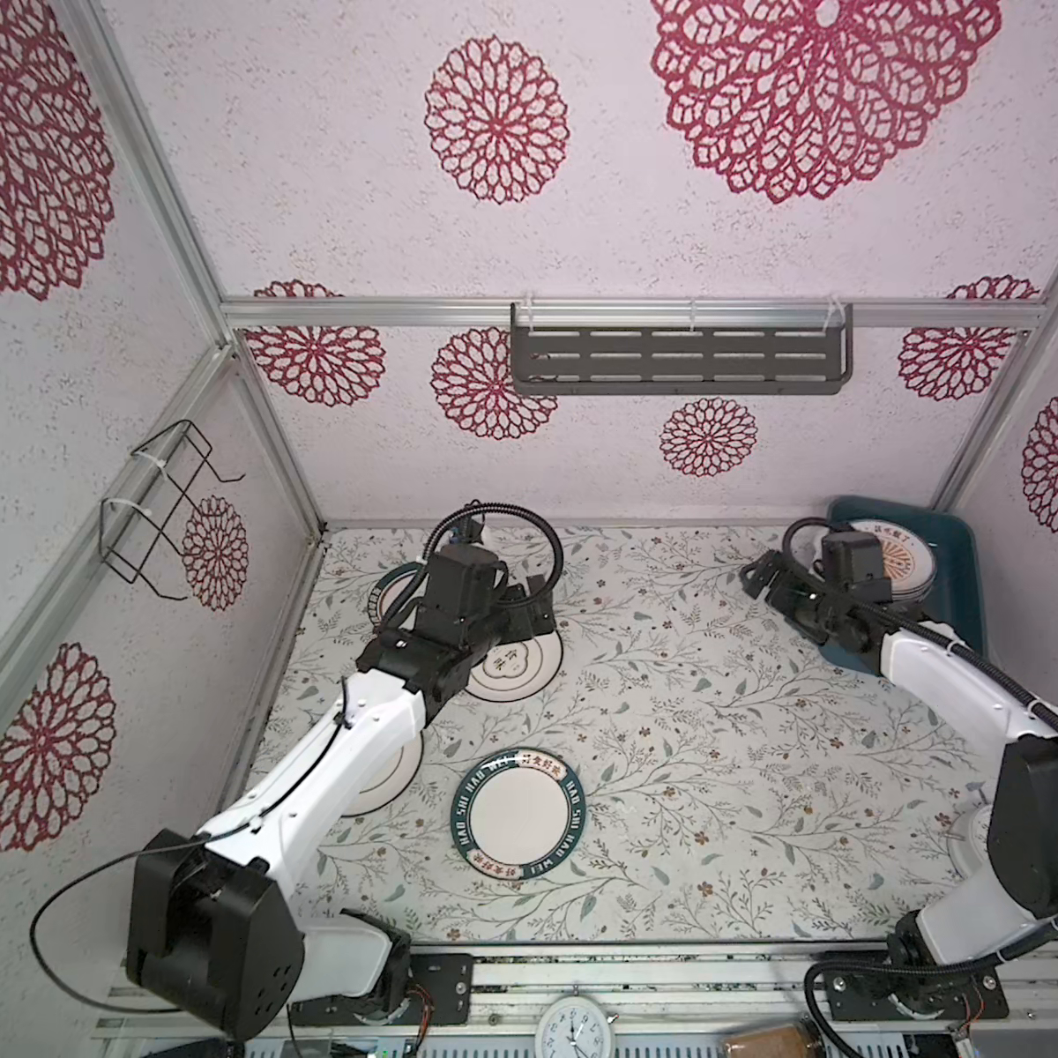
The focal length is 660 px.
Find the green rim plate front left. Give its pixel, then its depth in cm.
(517, 794), 90.7 cm
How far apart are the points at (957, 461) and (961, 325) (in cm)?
26.3
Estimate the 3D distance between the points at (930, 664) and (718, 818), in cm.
40.9
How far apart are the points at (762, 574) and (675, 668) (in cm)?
26.8
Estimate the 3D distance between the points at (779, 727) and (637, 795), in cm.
24.0
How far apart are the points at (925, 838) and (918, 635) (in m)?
0.402
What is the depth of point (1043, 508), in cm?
100.5
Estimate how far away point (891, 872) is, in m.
0.844
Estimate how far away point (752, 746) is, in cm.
95.6
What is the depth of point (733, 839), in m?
0.870
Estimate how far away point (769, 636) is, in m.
1.089
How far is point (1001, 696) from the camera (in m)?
0.527
